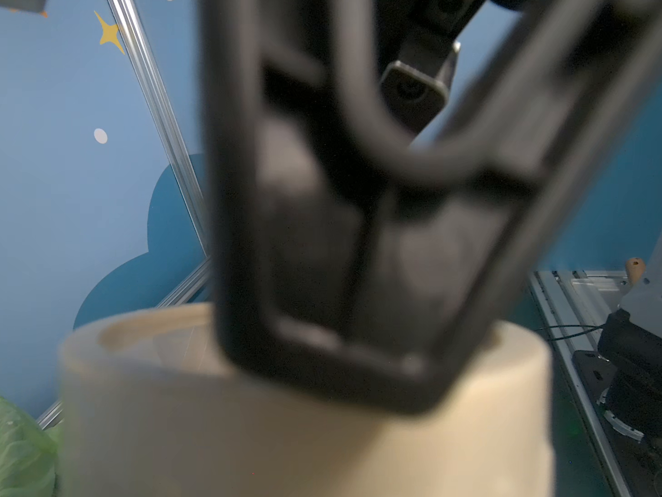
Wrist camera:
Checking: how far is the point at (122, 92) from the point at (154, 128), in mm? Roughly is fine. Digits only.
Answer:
81
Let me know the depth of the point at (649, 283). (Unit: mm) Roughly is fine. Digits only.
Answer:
341
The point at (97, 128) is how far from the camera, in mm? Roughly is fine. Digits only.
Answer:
491
